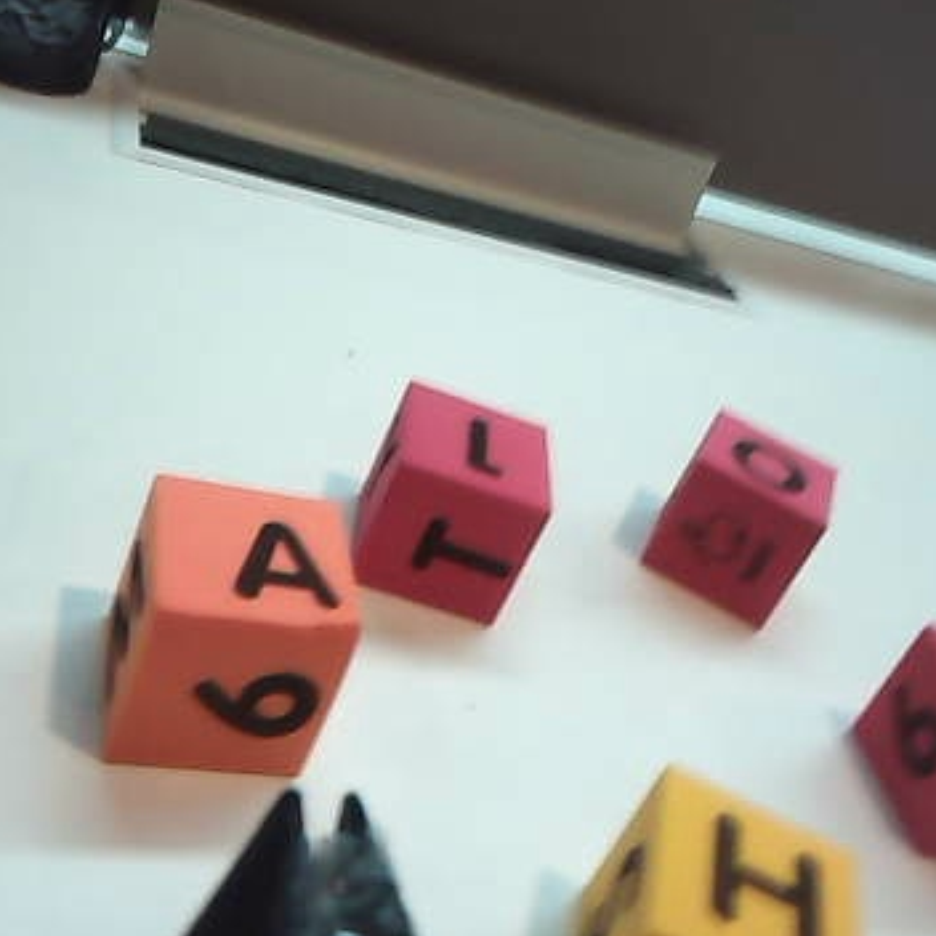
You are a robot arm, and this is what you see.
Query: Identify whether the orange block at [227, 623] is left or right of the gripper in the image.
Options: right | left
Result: left
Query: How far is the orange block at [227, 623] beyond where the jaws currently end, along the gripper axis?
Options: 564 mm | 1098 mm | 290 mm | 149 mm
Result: 149 mm
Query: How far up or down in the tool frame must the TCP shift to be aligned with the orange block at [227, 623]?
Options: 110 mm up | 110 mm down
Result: 110 mm down
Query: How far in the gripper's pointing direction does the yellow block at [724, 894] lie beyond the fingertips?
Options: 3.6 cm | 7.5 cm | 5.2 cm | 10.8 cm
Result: 10.8 cm
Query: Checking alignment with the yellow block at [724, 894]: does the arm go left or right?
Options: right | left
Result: right
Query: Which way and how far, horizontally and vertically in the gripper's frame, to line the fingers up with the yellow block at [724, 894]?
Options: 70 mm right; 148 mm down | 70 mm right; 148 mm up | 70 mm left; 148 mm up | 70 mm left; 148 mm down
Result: 70 mm right; 148 mm down
